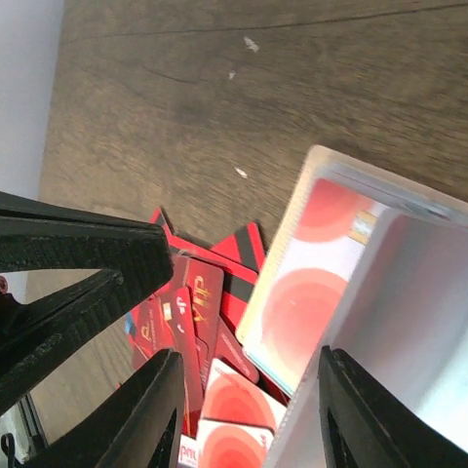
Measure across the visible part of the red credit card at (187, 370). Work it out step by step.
Physical size ~ 7.8 cm
Endpoints: (173, 291), (197, 422)
Apparent size = sqrt((197 - 173)**2 + (422 - 291)**2) = 133 px
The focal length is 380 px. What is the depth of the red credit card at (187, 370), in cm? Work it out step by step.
Depth = focal length * physical size / apparent size = 380 * 7.8 / 133 = 22.3 cm
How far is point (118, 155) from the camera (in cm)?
33.2
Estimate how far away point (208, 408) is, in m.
0.207
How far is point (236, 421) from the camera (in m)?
0.191
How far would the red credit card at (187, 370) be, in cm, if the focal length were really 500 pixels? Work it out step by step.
Depth = focal length * physical size / apparent size = 500 * 7.8 / 133 = 29.3 cm
